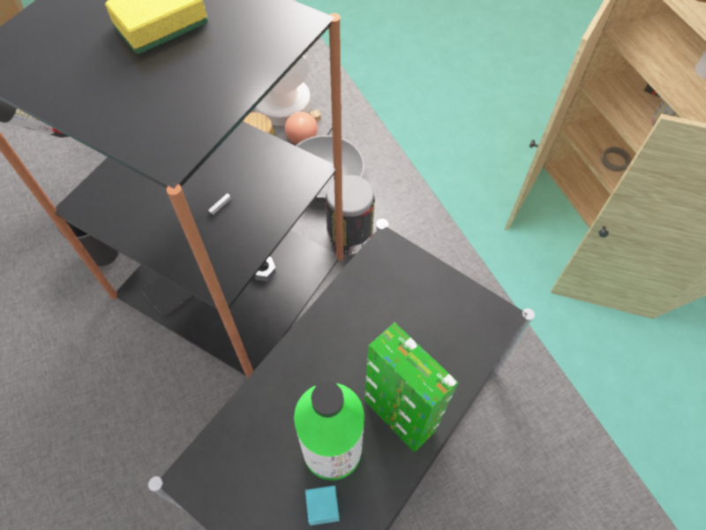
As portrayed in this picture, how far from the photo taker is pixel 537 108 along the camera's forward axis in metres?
2.551

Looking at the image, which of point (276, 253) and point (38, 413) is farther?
point (276, 253)

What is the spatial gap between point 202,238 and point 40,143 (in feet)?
2.147

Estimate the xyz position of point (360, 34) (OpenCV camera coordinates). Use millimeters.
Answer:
(34, -1061, 2775)

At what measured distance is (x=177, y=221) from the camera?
2.772 feet

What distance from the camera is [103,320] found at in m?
1.059

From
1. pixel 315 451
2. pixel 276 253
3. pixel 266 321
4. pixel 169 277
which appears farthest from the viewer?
pixel 276 253

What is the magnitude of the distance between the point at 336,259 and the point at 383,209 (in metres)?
0.147

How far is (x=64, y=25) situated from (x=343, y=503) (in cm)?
61.7

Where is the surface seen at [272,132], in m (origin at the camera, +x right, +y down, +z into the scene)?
(-0.151, -0.248, 1.129)

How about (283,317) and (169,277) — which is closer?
(169,277)

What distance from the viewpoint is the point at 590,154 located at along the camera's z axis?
7.004 ft

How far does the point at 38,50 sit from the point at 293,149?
368mm

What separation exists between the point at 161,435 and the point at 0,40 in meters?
0.603

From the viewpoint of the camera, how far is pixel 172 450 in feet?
3.109

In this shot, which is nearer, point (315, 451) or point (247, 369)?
point (315, 451)

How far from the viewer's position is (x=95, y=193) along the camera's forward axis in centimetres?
86.8

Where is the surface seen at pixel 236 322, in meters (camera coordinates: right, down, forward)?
(-0.204, 0.101, 1.051)

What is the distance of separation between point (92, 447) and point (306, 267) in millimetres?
459

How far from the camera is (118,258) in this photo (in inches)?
44.15

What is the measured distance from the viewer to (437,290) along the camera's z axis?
829 millimetres

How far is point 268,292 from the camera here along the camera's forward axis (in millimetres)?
1080

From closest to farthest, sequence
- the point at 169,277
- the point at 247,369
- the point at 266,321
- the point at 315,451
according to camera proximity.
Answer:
1. the point at 315,451
2. the point at 169,277
3. the point at 247,369
4. the point at 266,321
